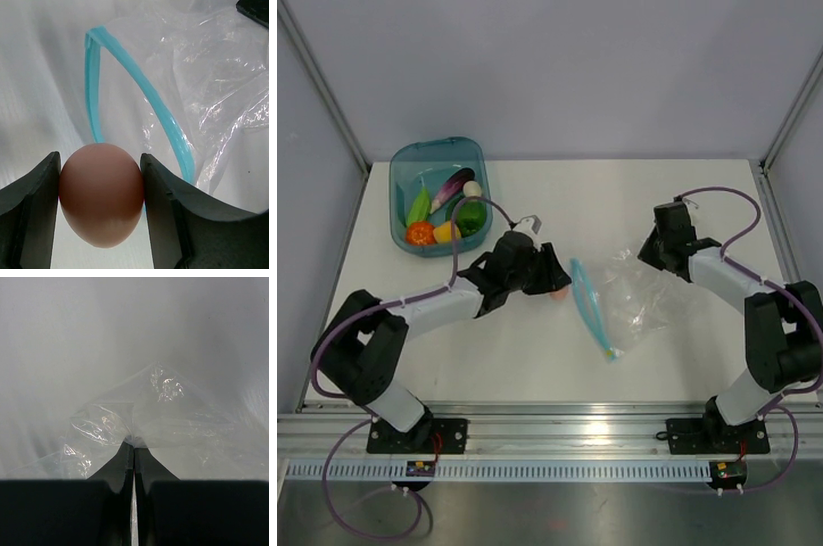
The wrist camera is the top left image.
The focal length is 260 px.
Input: Estimate how far from the lens the tan egg @ <101, 194> is.
Output: 4.7 in.
Input: Would the tan egg @ <101, 194> go between two walls 1.1 in apart? Yes or no?
Output: No.
